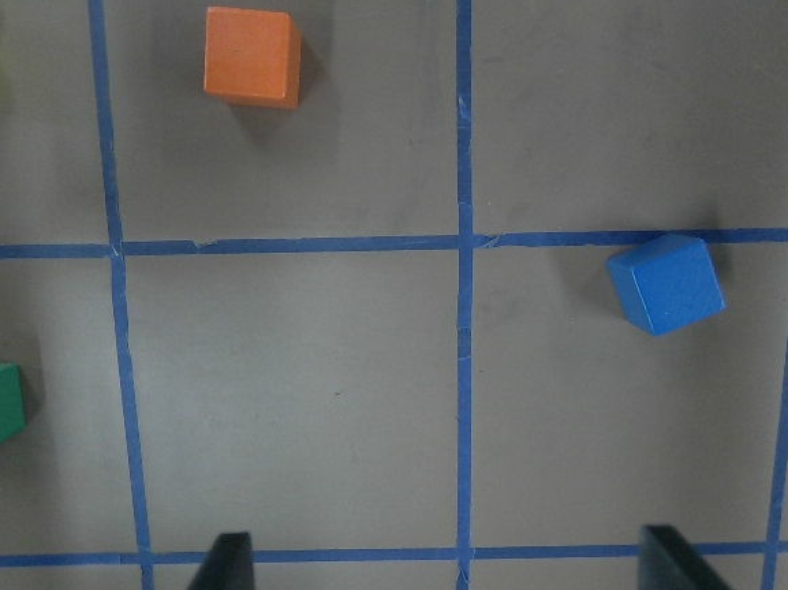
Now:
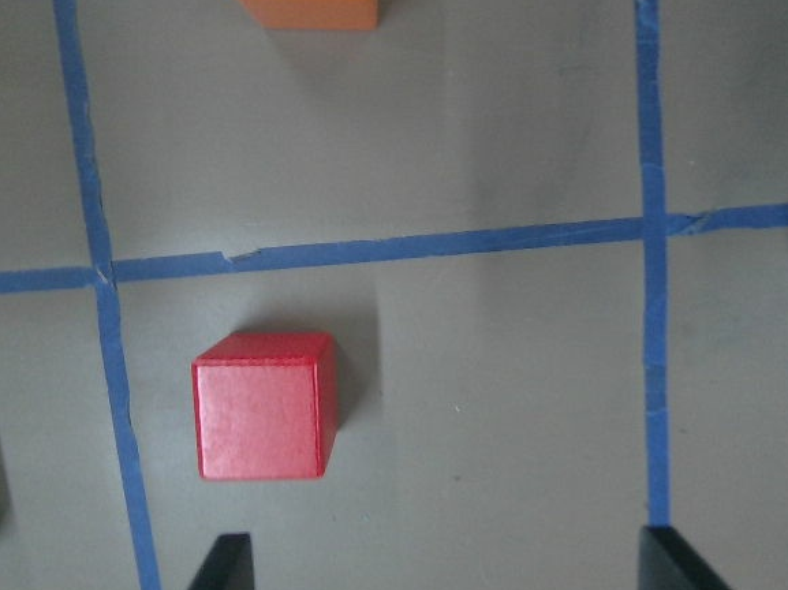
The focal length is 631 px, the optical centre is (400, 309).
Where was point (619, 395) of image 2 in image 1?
[441, 346]
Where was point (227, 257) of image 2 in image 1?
[196, 243]
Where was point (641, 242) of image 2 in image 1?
[457, 250]
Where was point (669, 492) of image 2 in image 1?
[472, 410]
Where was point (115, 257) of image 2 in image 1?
[124, 239]
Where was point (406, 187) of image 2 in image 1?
[311, 207]
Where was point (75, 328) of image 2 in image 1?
[96, 283]
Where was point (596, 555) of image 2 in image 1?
[424, 449]
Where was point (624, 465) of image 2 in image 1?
[444, 391]
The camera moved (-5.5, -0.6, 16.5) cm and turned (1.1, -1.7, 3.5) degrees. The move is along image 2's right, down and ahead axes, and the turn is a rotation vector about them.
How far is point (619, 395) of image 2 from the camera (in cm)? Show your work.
In image 1: (441, 346)
Lens distortion: small
With the camera's turn undone = (441, 346) rotated by (-1.1, 1.7, -3.5) degrees = (462, 355)
Shift in x = 462 − 619 = -157 px
Pixels from centre = 462 − 400 = 62 px
Depth = (focal length × move right − pixels from centre × move ahead) ÷ shift = (631 × (-5.5) − 62 × 16.5) ÷ (-157) = (-3470.5 − 1023) ÷ (-157) = -4493.5 ÷ (-157) = 28.6 cm
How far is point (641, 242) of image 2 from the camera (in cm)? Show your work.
In image 1: (457, 250)
Lens distortion: small
With the camera's turn undone = (457, 250) rotated by (-1.1, 1.7, -3.5) degrees = (472, 258)
Shift in x = 472 − 641 = -169 px
Pixels from centre = 472 − 400 = 72 px
Depth = (focal length × move right − pixels from centre × move ahead) ÷ shift = (631 × (-5.5) − 72 × 16.5) ÷ (-169) = (-3470.5 − 1188) ÷ (-169) = -4658.5 ÷ (-169) = 27.6 cm
